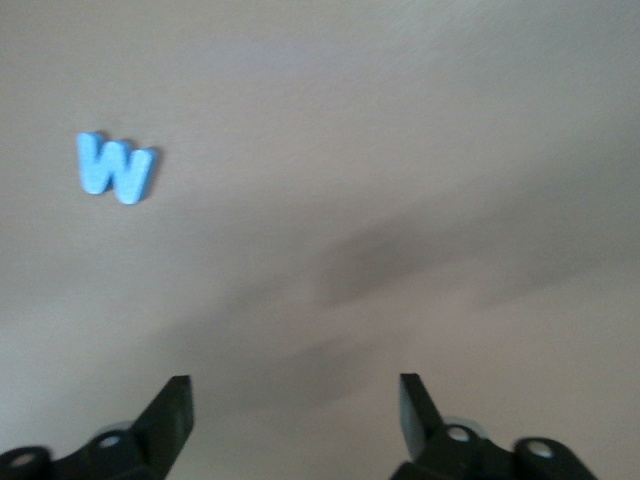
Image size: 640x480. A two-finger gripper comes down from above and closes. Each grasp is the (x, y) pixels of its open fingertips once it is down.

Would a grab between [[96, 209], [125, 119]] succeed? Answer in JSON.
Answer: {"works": true}

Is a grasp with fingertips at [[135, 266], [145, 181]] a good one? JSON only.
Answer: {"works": false, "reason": "finger_hits_object"}

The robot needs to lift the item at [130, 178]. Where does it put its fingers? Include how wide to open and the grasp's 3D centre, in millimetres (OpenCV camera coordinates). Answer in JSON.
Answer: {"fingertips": [[81, 115], [152, 212]], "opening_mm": 59, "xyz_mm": [-109, -40, 205]}

